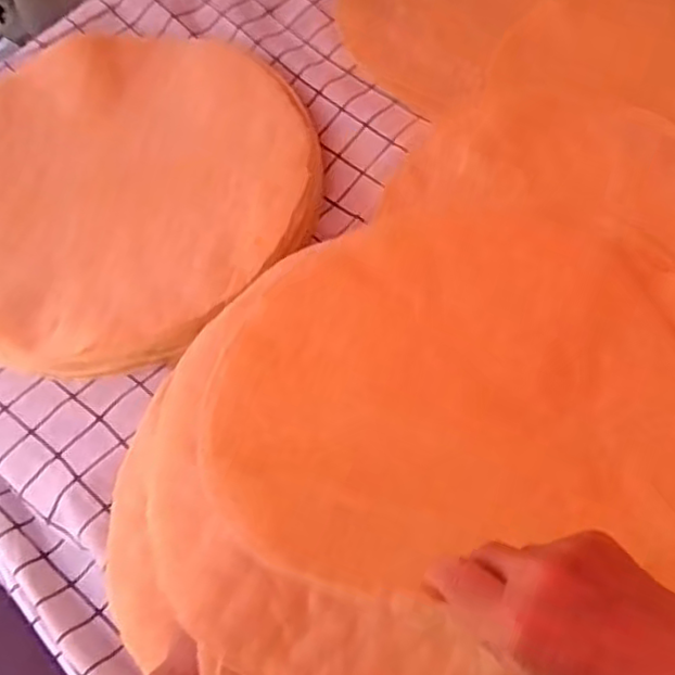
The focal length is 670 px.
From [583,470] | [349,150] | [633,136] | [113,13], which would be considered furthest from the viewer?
[113,13]

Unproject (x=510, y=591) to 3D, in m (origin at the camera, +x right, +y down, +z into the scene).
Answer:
(0.075, 0.109, 0.272)

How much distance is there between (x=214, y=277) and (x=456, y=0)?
1.334ft

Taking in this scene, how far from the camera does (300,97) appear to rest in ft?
2.333

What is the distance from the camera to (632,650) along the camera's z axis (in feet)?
0.806

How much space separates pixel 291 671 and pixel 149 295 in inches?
13.02

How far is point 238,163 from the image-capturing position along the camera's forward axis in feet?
2.187

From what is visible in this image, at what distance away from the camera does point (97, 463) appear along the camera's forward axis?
22.94 inches

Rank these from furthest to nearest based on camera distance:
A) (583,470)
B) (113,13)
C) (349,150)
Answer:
(113,13)
(349,150)
(583,470)

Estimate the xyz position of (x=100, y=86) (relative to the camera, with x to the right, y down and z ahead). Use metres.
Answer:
(-0.220, -0.243, 0.734)

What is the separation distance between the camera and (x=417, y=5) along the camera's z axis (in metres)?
0.739

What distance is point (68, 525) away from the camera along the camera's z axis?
57.2 centimetres

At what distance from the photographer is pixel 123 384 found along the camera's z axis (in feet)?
2.010

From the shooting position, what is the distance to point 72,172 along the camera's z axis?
69.9 cm

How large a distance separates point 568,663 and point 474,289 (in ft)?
0.976

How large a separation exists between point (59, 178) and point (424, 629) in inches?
20.85

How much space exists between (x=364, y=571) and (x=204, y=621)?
0.342 feet

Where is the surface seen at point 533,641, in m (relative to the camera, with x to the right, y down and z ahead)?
(0.081, 0.126, 0.259)

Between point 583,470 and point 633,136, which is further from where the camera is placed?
point 633,136

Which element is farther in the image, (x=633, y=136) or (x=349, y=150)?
(x=349, y=150)

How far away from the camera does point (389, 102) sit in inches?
27.07

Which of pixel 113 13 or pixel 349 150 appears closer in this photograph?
pixel 349 150

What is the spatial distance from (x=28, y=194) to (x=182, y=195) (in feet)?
0.455
